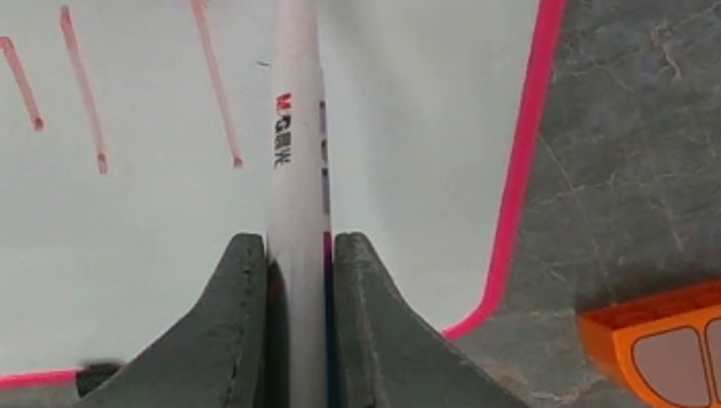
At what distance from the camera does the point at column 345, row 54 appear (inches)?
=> 8.1
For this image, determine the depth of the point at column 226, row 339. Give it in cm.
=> 9.6
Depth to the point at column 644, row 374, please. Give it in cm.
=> 31.3
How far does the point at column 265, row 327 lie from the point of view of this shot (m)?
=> 0.102
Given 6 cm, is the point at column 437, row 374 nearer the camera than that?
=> No
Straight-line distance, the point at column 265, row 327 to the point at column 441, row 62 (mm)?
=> 123
